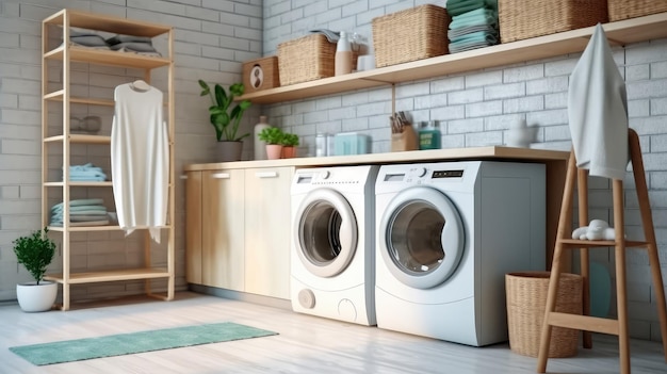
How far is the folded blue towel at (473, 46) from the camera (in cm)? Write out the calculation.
Endpoints: (449, 52), (493, 44)
Physical span ≈ 23.9 cm
Span in the image = √((493 - 449)² + (52 - 44)²) = 45 px
Focal length ≈ 750 px
Distance from the camera = focal length · physical span / span in the image = 750 · 23.9 / 45 = 398.3 cm
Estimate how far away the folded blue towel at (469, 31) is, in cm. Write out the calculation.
Endpoints: (448, 36), (497, 29)
Physical span ≈ 26.1 cm
Span in the image = √((497 - 448)² + (36 - 29)²) = 49 px
Distance from the camera = focal length · physical span / span in the image = 750 · 26.1 / 49 = 399.5 cm
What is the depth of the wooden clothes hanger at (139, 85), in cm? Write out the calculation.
Endpoints: (129, 83), (150, 88)
Physical span ≈ 13.4 cm
Span in the image = √((150 - 129)² + (88 - 83)²) = 22 px
Distance from the camera = focal length · physical span / span in the image = 750 · 13.4 / 22 = 456.8 cm
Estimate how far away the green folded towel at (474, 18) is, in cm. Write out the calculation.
Endpoints: (449, 24), (495, 17)
Physical span ≈ 24.1 cm
Span in the image = √((495 - 449)² + (24 - 17)²) = 47 px
Distance from the camera = focal length · physical span / span in the image = 750 · 24.1 / 47 = 384.6 cm
